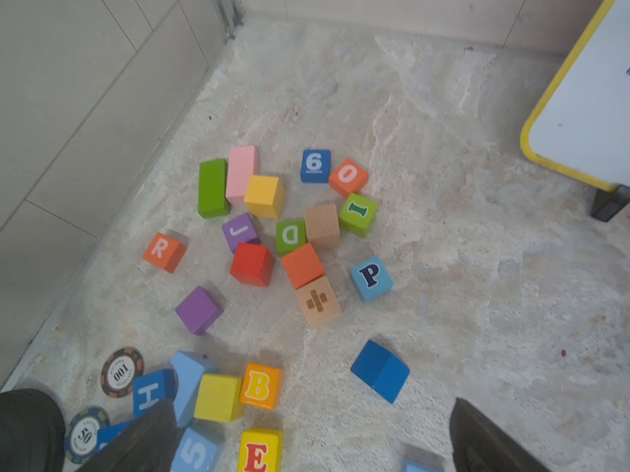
**Question:** What's the depth to the blue block at column 371, row 279? A rough figure will do.
**Answer:** About 24 cm from the camera.

**Question:** Are the gripper and the blue block at column 371, row 279 aligned to within 3 cm? Write 1 for yes and 0 for no.
**Answer:** 0

